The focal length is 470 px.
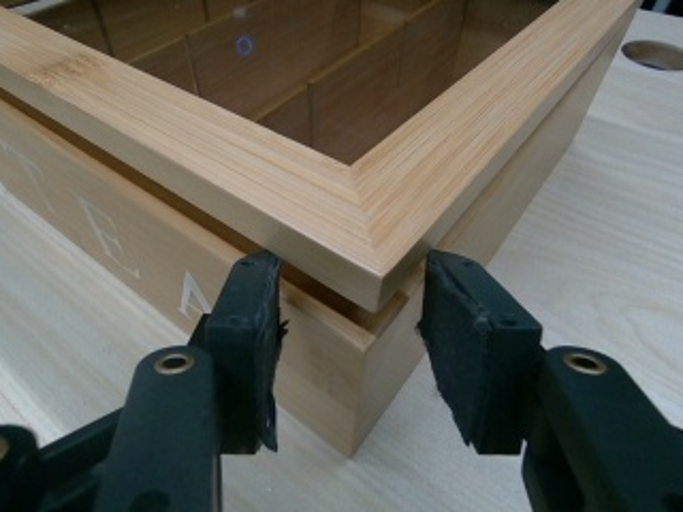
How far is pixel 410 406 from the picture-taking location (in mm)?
170

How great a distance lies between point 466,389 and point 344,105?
5.91 inches

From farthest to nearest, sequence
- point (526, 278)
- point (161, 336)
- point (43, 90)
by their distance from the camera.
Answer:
point (526, 278) > point (161, 336) > point (43, 90)

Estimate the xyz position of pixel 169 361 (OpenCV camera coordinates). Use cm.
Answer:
(-2.5, 1.5, 6.5)

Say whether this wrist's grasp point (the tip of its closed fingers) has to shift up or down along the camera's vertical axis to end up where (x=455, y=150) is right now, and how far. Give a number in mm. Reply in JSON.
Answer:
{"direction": "up", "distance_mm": 29}

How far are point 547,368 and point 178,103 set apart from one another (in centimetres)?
9.7

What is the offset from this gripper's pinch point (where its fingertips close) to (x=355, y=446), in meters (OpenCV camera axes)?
(0.003, 0.056, 0.040)

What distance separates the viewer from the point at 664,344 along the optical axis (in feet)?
0.63

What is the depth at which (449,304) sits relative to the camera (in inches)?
3.23

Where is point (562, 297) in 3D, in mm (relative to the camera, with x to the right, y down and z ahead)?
(95, 18, 205)

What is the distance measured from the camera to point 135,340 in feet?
0.60

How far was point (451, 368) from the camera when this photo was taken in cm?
8.3

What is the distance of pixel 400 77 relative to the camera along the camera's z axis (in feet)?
0.75

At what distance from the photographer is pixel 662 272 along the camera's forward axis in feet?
0.71

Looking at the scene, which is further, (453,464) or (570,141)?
(570,141)

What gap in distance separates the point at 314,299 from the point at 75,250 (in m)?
0.17

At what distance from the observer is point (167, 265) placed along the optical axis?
0.479 feet

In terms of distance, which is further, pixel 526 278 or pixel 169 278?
pixel 526 278

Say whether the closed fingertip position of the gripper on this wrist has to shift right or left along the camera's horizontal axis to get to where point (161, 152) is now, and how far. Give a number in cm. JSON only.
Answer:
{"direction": "left", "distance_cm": 3.9}

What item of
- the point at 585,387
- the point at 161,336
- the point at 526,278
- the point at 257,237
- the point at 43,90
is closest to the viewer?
the point at 585,387

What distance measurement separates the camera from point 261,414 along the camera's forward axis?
7.4 cm

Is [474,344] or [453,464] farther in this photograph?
[453,464]

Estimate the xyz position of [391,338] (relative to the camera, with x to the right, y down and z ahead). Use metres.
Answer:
(0.010, 0.017, 0.099)

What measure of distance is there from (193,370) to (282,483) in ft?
0.35

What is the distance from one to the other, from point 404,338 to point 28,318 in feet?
0.54

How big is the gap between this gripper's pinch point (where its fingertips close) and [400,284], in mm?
27

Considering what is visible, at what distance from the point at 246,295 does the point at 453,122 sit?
0.07m
